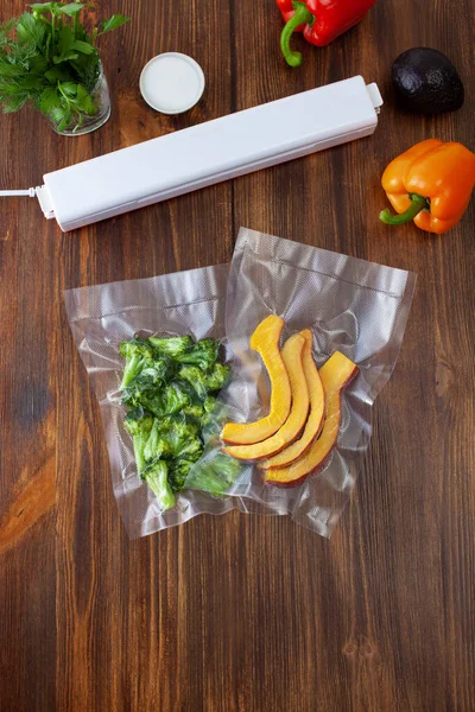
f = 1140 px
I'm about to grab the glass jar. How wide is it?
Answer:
about 2.6 inches
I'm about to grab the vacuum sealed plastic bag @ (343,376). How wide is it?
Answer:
about 6.2 inches
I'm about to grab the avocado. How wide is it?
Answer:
about 2.7 inches
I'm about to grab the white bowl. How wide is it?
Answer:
about 2.7 inches
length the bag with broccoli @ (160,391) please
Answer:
about 10.0 inches
